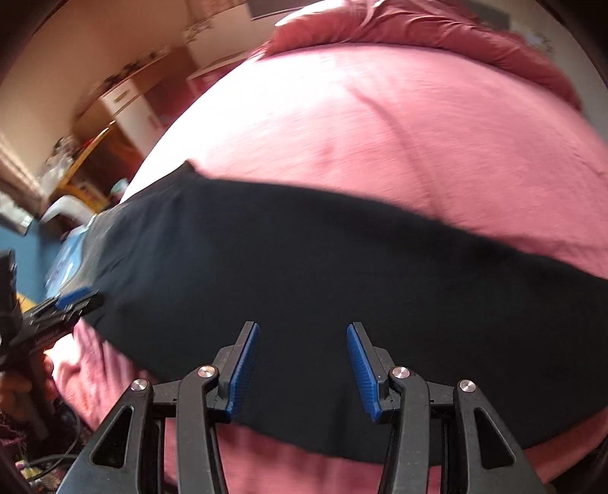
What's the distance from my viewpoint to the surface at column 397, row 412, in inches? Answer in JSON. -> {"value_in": 2.4}
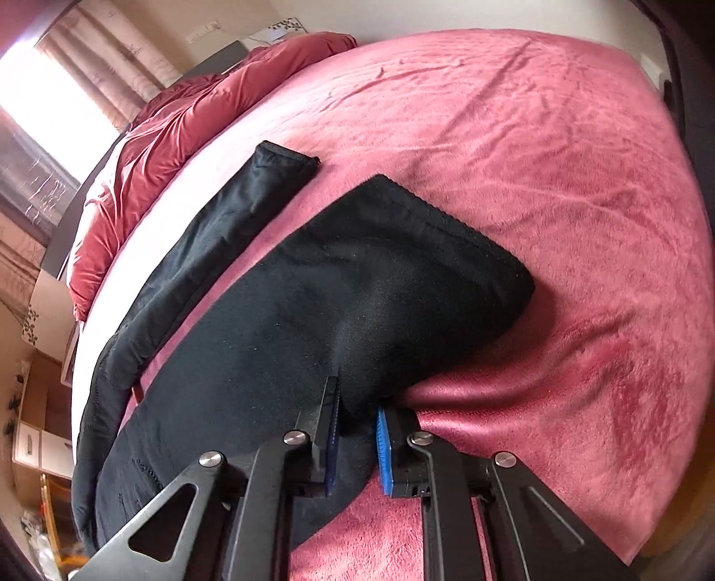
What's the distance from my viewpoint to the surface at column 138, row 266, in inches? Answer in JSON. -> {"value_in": 16.8}
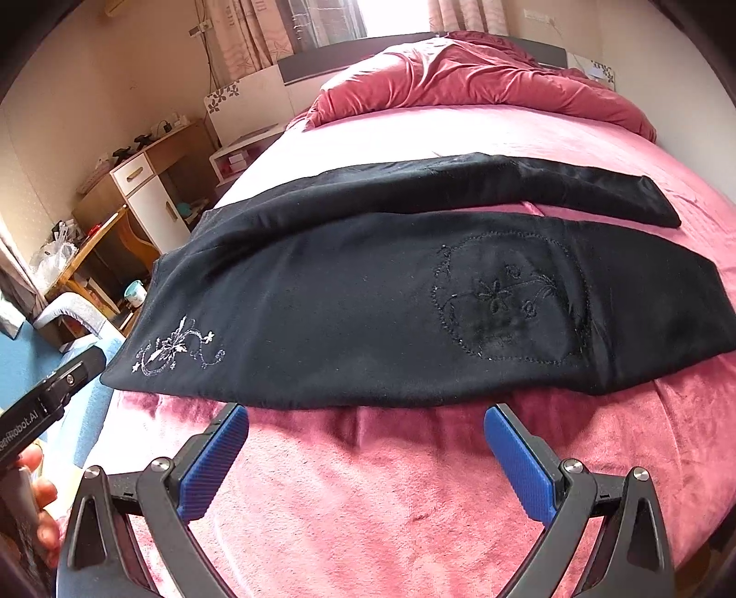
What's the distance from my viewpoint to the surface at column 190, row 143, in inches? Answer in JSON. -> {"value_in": 55.2}
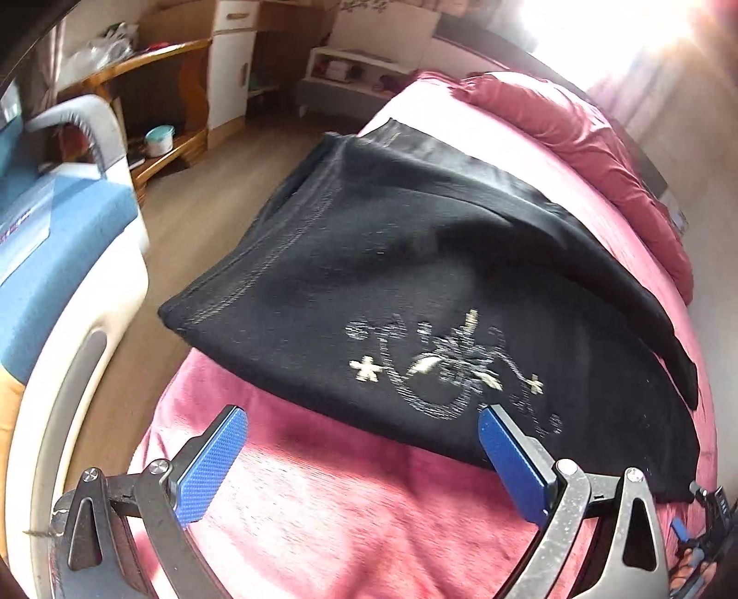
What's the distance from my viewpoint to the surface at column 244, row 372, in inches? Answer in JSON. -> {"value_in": 5.0}
